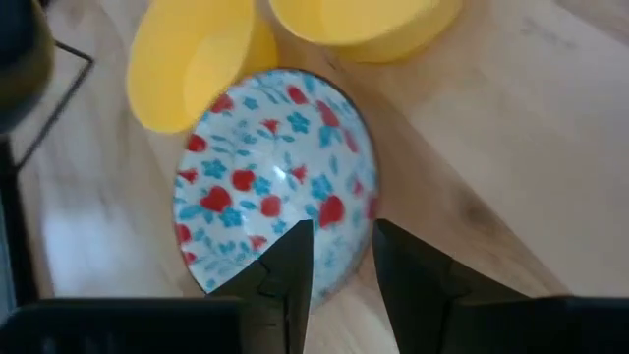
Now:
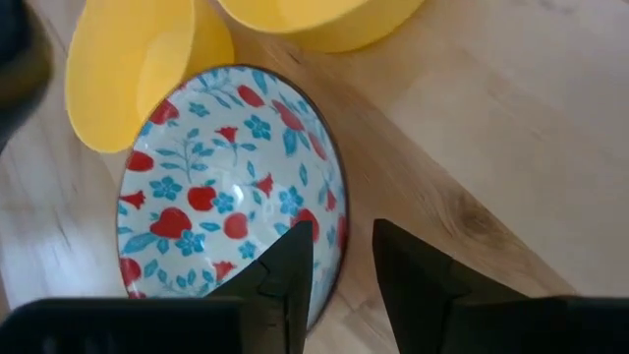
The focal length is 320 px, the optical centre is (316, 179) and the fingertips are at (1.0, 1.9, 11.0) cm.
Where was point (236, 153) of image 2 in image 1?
[276, 143]
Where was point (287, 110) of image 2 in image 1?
[328, 109]
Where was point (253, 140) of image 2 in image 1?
[292, 132]
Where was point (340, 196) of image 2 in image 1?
[369, 184]
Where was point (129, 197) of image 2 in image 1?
[184, 173]
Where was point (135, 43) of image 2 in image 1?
[188, 40]
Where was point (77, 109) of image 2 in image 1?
[136, 93]
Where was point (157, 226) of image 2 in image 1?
[205, 200]
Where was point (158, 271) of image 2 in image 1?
[205, 238]
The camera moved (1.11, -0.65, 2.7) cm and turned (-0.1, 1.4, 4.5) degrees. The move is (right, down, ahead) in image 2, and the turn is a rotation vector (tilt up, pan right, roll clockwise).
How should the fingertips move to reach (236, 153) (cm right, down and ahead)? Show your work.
In image 1: (276, 143)
Lens distortion: small
With the camera's turn undone = (276, 143) rotated by (0.1, -1.4, -4.5) degrees = (265, 146)
Parallax in x = 265 - 236 = 29 px
Pixels from centre = 265 - 316 = -51 px
Depth = (focal length * move right - pixels from centre * move ahead) / parallax = (320 * 1.11 - (-51) * 2.7) / 29 = (355.2 - (-137.7)) / 29 = 492.9 / 29 = 17.0 cm
Right of the camera = (x - centre x) * depth / focal length = (236 - 316) * 17.0 / 320 = -4.2 cm
Down from the camera = (y - centre y) * depth / focal length = (153 - 179) * 17.0 / 320 = -1.4 cm
From the fingertips = (right, down, depth) - fingertips = (-4.2, -1.4, 17.0) - (1.0, 1.9, 11.0) = (-5.2, -3.3, 6.0) cm
Would closing now pinch that exact spot? no
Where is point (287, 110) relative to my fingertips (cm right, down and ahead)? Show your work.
In image 1: (328, 109)
Lens distortion: small
With the camera's turn undone = (328, 109) rotated by (0.1, -1.4, -4.5) degrees = (315, 108)
Parallax in x = 315 - 287 = 28 px
Pixels from centre = 315 - 316 = -1 px
Depth = (focal length * move right - pixels from centre * move ahead) / parallax = (320 * 1.11 - (-1) * 2.7) / 28 = (355.2 - (-2.7)) / 28 = 357.9 / 28 = 12.8 cm
Right of the camera = (x - centre x) * depth / focal length = (287 - 316) * 12.8 / 320 = -1.2 cm
Down from the camera = (y - centre y) * depth / focal length = (110 - 179) * 12.8 / 320 = -2.8 cm
From the fingertips = (right, down, depth) - fingertips = (-1.2, -2.8, 12.8) - (1.0, 1.9, 11.0) = (-2.2, -4.7, 1.8) cm
Would closing now pinch that exact spot? no
